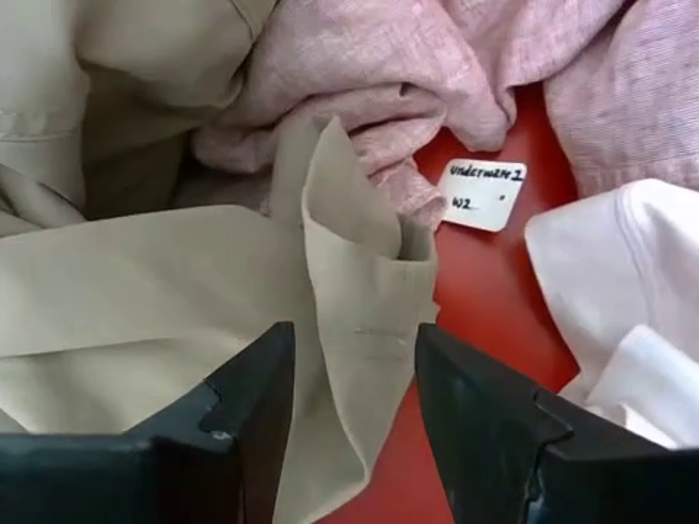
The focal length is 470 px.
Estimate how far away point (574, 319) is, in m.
0.195
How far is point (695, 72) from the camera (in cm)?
16.7
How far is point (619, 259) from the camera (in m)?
0.178
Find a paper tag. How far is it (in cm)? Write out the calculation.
Location: (487, 195)
Endpoints: (438, 182), (516, 200)
Span in the image = √((516 - 438)² + (200 - 182)²) = 80 px
Real span ≈ 3.9 cm
Distance = focal length · real span / span in the image = 470 · 3.9 / 80 = 22.9 cm
